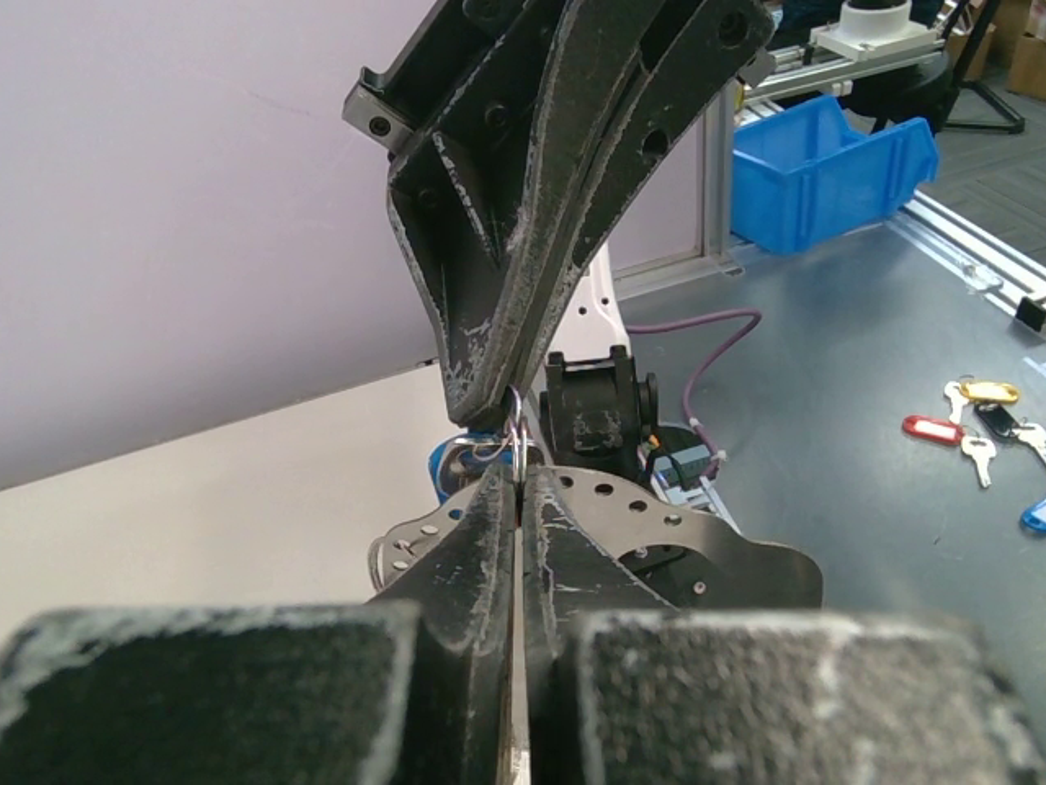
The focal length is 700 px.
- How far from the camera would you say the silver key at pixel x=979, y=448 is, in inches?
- 23.2 inches from the camera.
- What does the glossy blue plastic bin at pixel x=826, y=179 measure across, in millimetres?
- 232 millimetres wide.
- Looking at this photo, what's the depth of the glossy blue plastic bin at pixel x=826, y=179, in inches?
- Roughly 30.8 inches.
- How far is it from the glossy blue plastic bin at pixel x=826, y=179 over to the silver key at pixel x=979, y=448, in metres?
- 0.350 metres
